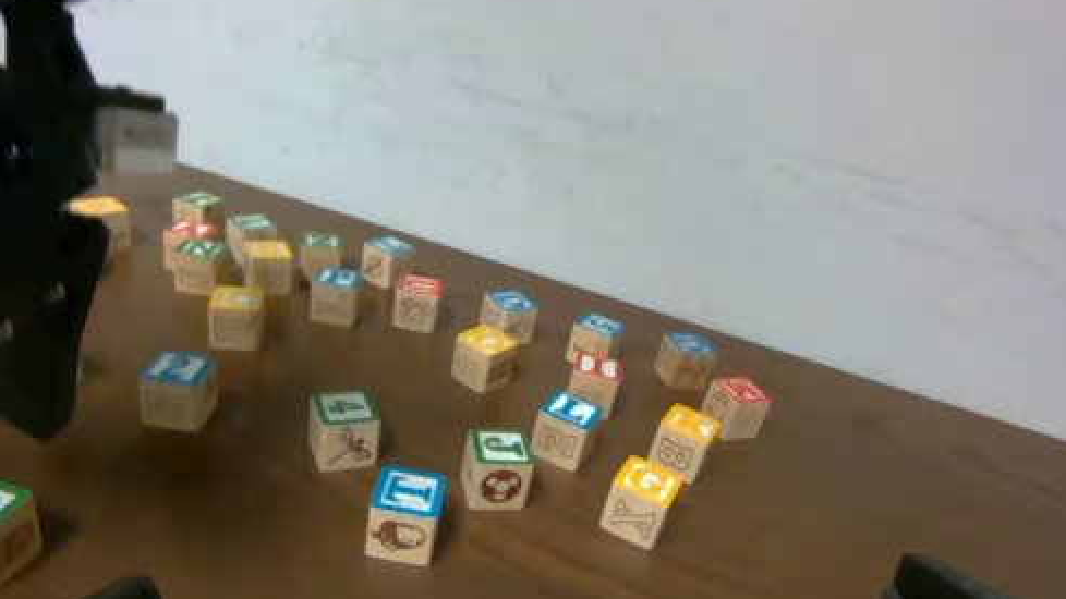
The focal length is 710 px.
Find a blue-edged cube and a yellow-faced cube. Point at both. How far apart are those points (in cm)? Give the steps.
Blue-edged cube: at (406, 499), depth ≈ 31.5 cm
Yellow-faced cube: at (644, 489), depth ≈ 35.7 cm
Difference across the image ≈ 11.4 cm
Depth difference = 35.7 - 31.5 = 4.2 cm
Total distance = √(difference across the image² + depth difference²) = √(11.4² + 4.2²) = 12.1 cm
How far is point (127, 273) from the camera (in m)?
0.509
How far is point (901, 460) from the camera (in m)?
0.494
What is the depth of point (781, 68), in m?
0.520
